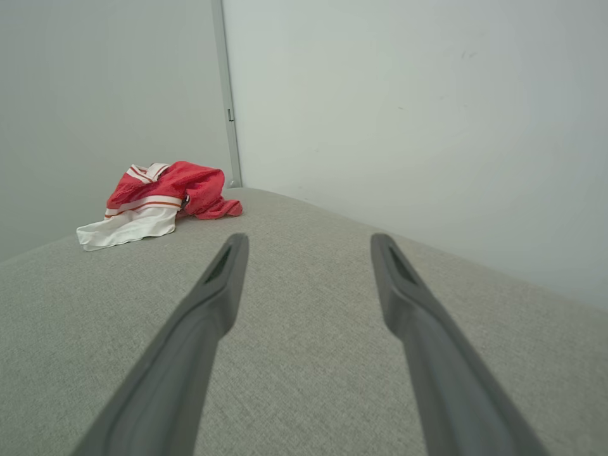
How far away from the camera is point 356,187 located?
706 mm

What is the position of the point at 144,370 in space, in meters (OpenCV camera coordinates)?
(-0.032, 0.029, 0.062)

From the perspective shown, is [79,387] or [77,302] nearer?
[79,387]

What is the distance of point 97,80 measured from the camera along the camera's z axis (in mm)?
681

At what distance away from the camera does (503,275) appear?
0.37 metres

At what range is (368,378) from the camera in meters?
0.23

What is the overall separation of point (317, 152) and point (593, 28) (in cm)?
51.9

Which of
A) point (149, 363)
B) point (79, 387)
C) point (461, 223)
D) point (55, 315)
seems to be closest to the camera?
point (149, 363)

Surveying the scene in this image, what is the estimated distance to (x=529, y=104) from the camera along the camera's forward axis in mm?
438

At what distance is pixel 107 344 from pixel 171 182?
10.28 inches

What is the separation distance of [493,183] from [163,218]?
1.730 ft

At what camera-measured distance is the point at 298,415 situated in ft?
0.68

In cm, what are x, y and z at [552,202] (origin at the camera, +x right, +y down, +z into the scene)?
(37.8, -3.9, 45.5)

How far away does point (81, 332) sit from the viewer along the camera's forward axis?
28.3 centimetres

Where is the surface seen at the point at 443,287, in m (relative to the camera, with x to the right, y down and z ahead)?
(0.151, 0.065, 0.333)

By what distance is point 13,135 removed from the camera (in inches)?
24.05

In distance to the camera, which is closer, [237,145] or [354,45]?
[354,45]

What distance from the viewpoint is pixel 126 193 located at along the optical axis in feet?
1.45

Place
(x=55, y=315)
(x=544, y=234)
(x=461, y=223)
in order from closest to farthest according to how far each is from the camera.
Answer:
(x=55, y=315), (x=544, y=234), (x=461, y=223)

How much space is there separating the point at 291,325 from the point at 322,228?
214 millimetres

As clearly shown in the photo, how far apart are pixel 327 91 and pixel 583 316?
0.59 meters

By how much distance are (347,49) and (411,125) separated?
0.21 m

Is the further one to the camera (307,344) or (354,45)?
(354,45)
